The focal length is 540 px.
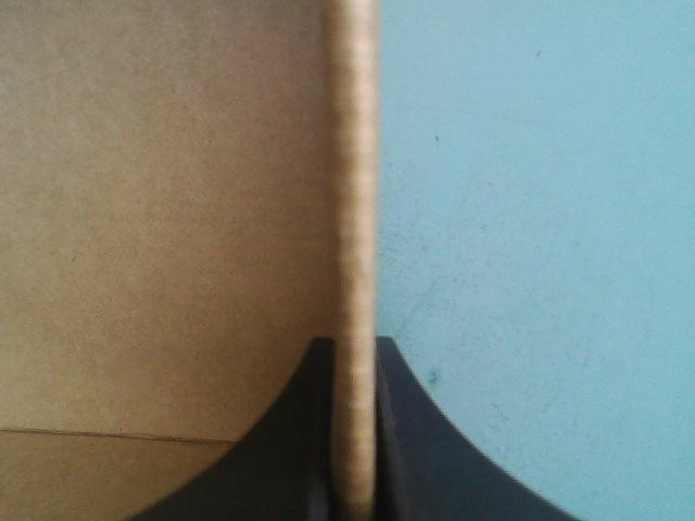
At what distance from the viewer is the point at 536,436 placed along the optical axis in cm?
31.6

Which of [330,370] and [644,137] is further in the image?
[644,137]

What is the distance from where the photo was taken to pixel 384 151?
13.16 inches

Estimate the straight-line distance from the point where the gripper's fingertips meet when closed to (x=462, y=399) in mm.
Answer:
215

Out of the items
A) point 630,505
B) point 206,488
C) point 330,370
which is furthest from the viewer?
point 630,505

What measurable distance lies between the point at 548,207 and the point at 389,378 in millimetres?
268

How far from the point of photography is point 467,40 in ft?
1.142

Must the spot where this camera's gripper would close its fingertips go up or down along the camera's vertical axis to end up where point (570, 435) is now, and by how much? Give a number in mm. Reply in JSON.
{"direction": "down", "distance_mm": 86}

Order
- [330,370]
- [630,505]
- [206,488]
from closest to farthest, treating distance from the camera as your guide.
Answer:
[206,488]
[330,370]
[630,505]

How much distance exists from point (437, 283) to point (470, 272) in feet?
0.072

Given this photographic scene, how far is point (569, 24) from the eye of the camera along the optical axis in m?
0.354

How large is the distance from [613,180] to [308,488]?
1.086ft

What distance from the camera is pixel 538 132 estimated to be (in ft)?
1.123

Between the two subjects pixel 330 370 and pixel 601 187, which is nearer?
pixel 330 370

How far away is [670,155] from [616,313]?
4.26 inches

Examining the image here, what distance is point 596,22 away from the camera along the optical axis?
0.355 metres

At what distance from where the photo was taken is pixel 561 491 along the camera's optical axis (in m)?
0.312

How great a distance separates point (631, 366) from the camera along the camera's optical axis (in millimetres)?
325

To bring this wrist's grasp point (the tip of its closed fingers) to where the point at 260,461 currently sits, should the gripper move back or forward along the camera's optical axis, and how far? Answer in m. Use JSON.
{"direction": "back", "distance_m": 0.050}

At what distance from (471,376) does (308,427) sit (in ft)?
0.838

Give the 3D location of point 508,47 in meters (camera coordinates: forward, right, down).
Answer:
(0.349, 0.105, -0.122)

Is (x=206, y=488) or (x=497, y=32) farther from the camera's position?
(x=497, y=32)

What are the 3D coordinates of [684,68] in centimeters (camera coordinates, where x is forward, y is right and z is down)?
(35.5, 22.2, -10.9)

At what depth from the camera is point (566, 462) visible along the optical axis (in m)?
0.315

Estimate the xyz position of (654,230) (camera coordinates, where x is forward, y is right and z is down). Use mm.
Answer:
(338, 192, -3)

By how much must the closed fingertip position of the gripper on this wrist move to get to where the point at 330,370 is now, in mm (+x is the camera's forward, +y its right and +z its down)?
(-22, -4, -7)
